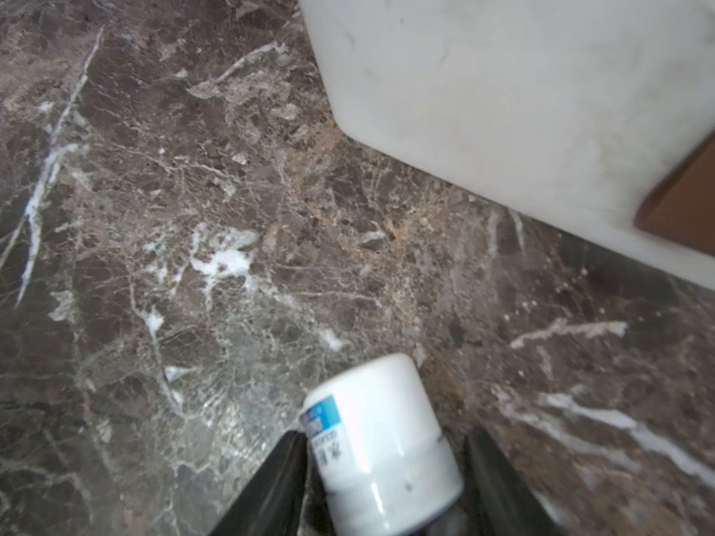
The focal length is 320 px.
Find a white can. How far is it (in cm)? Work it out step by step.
Pixel: (384, 459)
Endpoints: (320, 475), (440, 429)
Size in pixels = sqrt((440 - 320)**2 + (475 - 429)**2) = 129 px
True size ~ 3.2 cm
Distance = focal length * true size / size in pixels = 320 * 3.2 / 129 = 7.9 cm
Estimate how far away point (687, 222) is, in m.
0.079
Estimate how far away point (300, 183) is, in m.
0.142
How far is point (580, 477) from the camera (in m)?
0.093
